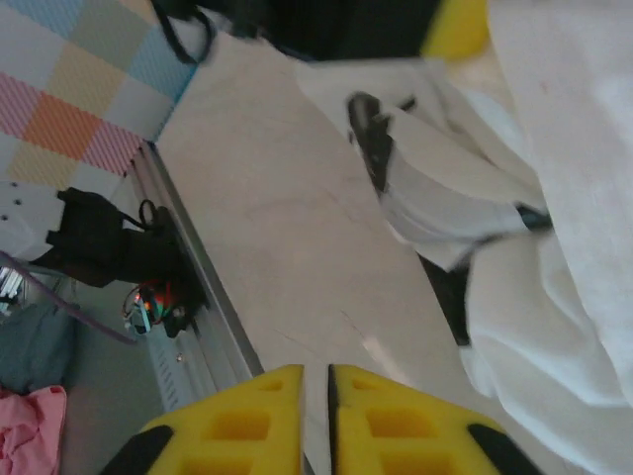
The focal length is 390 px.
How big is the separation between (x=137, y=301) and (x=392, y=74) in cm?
37.8

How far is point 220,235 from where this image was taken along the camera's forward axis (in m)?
0.438

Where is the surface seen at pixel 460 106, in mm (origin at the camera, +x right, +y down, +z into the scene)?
(102, -91, 267)

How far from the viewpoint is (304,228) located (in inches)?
13.66

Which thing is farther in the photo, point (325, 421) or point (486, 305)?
point (325, 421)

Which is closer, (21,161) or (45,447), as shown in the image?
(45,447)

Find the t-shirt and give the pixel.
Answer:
(564, 130)

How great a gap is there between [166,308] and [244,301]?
12.2 cm

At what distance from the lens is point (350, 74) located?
0.358 meters

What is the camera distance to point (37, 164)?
633 mm

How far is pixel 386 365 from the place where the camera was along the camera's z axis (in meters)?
0.257

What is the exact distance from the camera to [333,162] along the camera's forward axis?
0.344 metres

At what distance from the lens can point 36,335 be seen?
0.615 m

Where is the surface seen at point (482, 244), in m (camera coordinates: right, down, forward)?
(0.084, 0.003, 0.192)

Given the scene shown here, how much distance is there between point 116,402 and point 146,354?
3.27 inches

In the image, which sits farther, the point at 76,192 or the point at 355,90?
the point at 76,192

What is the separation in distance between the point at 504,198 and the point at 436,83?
15.2 cm

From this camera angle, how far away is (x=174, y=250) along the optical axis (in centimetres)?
46.9
